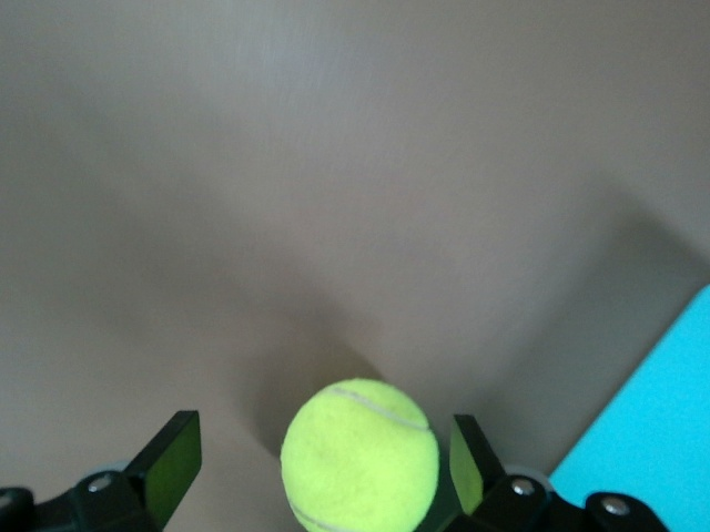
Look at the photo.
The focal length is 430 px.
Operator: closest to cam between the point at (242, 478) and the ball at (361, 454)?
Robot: the ball at (361, 454)
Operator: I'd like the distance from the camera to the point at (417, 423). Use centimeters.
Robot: 16.2 cm
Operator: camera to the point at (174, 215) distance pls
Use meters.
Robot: 0.208 m
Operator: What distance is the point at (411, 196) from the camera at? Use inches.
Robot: 8.3 in
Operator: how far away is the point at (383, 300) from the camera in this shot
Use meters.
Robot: 0.213 m
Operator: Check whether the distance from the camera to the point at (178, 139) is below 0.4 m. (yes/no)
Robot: yes
